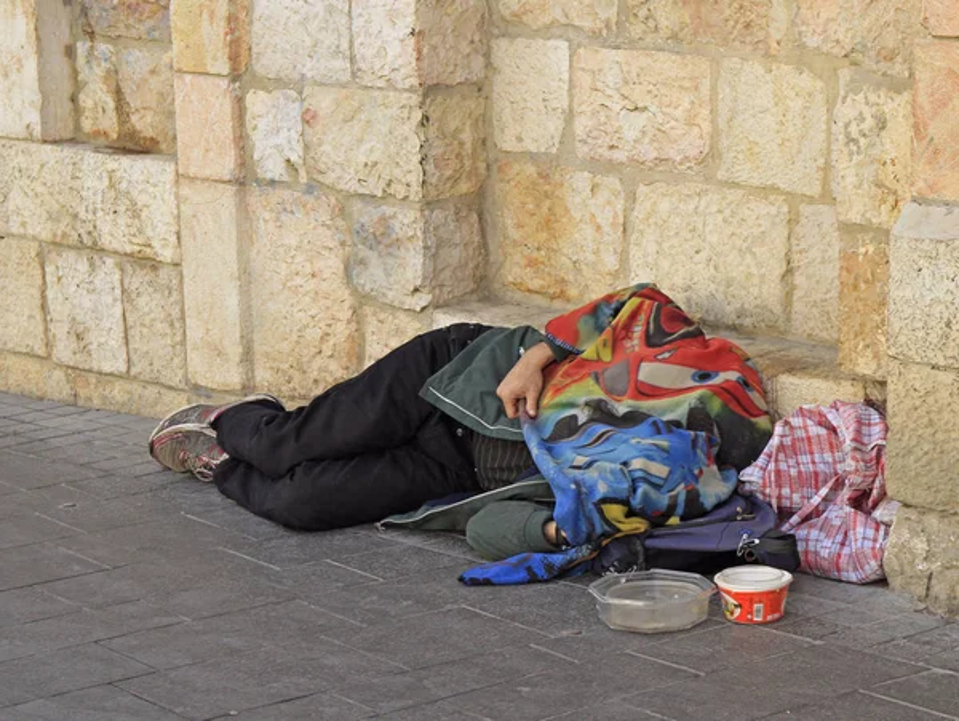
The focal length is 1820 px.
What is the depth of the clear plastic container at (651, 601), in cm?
436.3
